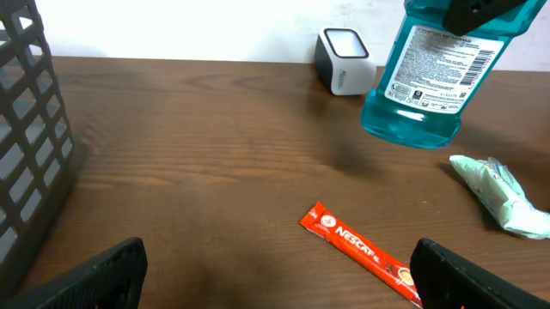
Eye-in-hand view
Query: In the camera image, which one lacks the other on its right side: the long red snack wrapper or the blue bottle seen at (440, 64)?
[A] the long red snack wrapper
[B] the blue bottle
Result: [B]
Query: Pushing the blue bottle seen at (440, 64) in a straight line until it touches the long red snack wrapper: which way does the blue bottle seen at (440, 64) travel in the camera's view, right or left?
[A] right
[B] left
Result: [B]
